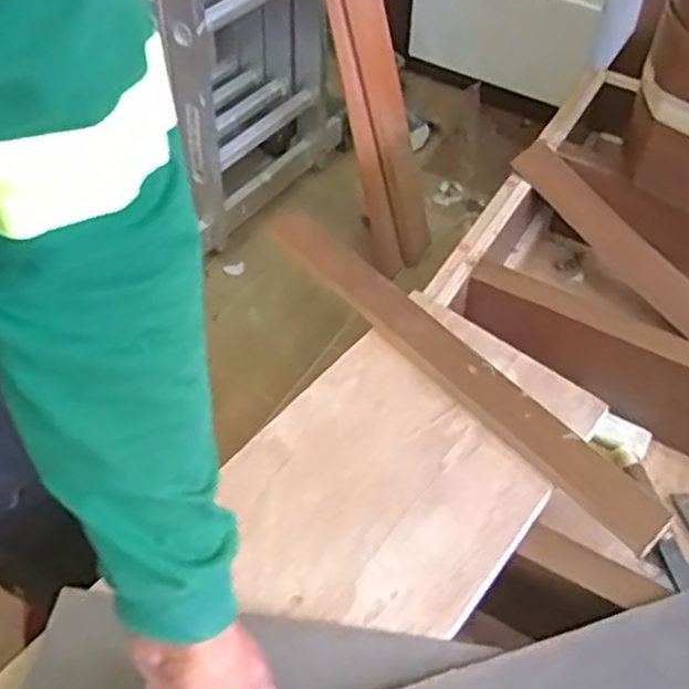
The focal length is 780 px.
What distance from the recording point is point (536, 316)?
944 millimetres

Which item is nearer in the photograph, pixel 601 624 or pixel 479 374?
pixel 601 624

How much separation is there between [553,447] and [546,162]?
0.504 metres

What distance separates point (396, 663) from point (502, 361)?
1.082 feet

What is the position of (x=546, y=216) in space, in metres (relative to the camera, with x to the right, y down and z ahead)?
(0.312, -0.198, 1.158)

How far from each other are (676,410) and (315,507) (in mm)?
463

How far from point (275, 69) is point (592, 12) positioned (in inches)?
25.05

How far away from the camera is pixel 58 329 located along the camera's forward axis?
0.364 meters

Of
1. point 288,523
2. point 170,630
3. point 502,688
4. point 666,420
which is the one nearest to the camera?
point 170,630

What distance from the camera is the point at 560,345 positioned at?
0.957 metres

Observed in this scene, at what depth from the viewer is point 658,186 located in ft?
3.336

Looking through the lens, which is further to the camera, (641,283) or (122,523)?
(641,283)

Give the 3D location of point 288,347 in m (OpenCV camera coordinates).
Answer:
(-0.094, 0.002, 1.376)

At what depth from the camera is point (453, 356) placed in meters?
0.809

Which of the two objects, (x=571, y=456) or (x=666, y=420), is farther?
(x=666, y=420)

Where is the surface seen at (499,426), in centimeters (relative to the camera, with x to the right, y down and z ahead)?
(15.4, 7.9, 76.7)

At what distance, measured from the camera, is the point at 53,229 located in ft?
1.064

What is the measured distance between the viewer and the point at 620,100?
122.8 centimetres

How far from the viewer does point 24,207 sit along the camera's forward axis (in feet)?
0.995

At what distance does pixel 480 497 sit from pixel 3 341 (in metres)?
0.479

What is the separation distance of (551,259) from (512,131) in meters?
0.687

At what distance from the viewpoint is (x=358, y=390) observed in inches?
31.95

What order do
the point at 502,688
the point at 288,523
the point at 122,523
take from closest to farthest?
1. the point at 122,523
2. the point at 502,688
3. the point at 288,523
